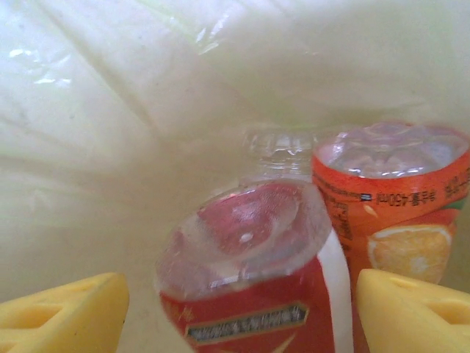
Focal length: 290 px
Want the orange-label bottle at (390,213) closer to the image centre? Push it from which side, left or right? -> right
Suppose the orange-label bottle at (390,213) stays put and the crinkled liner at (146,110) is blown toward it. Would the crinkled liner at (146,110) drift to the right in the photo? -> yes
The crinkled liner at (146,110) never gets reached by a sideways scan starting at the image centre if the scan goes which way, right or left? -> right
